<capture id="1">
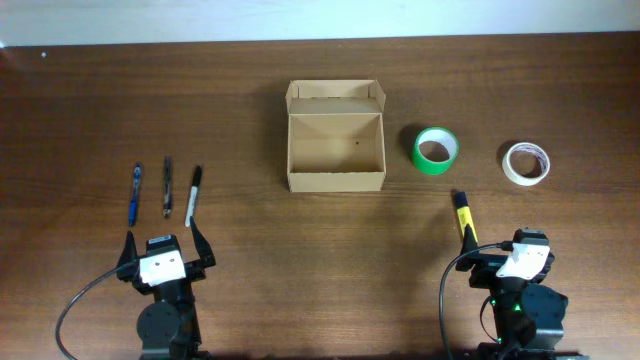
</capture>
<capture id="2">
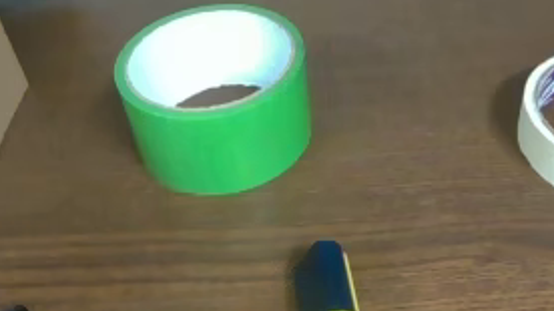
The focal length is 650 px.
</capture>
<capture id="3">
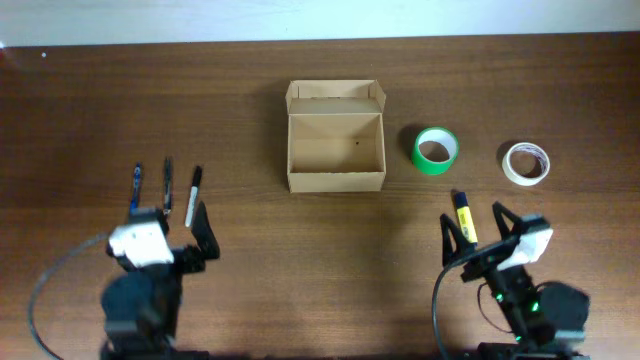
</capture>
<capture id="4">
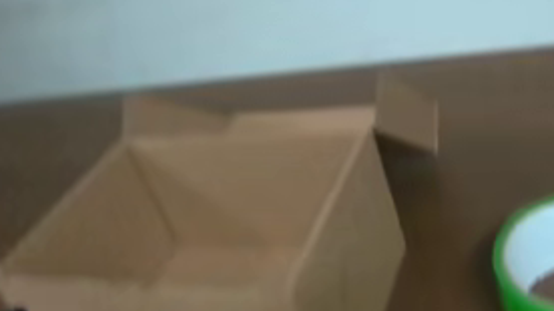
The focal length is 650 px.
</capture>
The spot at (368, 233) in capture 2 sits 11.5 inches from the camera.
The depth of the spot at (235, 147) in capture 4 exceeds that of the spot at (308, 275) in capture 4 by 4.9 inches.
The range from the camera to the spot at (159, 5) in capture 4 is 29.2 inches.
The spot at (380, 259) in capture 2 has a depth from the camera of 11.1 inches.
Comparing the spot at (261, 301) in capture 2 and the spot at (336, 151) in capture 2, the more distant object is the spot at (336, 151) in capture 2.
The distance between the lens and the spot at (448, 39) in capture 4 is 25.1 inches.
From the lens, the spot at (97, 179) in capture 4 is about 18.2 inches away.
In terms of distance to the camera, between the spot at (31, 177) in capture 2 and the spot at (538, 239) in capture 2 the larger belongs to the spot at (31, 177) in capture 2.
